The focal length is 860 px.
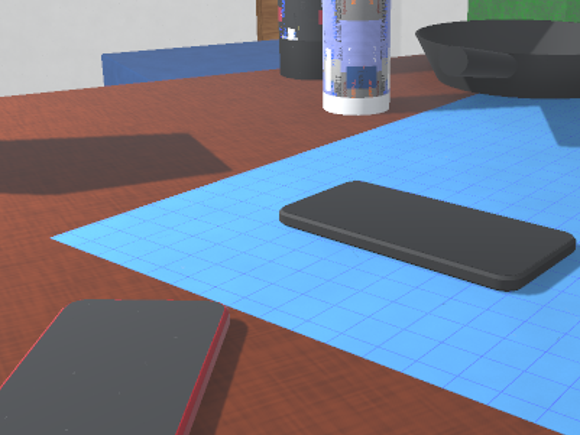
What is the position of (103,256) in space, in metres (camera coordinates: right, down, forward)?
(-0.095, 0.020, 0.454)

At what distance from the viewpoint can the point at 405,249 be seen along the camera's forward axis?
43.2 cm

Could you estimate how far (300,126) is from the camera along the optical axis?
2.296ft

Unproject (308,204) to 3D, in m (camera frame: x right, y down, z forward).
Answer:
(0.011, -0.008, 0.497)

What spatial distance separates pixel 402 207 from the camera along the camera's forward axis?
19.22 inches

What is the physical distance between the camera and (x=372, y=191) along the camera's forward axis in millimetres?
516

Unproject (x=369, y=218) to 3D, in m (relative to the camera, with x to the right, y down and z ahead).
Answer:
(0.044, 0.001, 0.472)

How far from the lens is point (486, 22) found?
3.147 feet

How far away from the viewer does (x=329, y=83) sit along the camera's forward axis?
736 mm

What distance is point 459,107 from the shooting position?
2.467 ft

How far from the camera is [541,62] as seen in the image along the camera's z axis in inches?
29.49

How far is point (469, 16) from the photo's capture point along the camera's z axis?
239.7 centimetres

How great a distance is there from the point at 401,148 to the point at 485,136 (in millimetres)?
75
